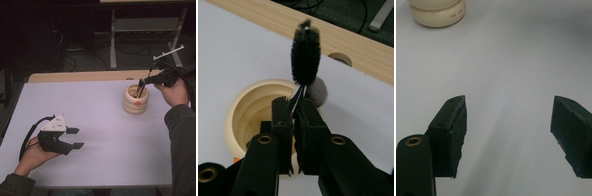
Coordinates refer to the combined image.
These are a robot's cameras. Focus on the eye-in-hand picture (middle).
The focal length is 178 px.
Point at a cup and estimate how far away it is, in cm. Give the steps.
Pixel: (243, 114)
Endpoints: (225, 143), (276, 79)
Apparent span = √((276 − 225)² + (143 − 79)²) = 82 px
True span ≈ 8.4 cm
Distance = focal length × true span ÷ apparent span = 178 × 8.4 ÷ 82 = 18.2 cm
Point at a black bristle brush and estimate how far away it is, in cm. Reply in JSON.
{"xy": [304, 53], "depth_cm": 8.2}
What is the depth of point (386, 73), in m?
0.311
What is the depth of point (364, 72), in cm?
31.6
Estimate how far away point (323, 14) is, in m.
1.226
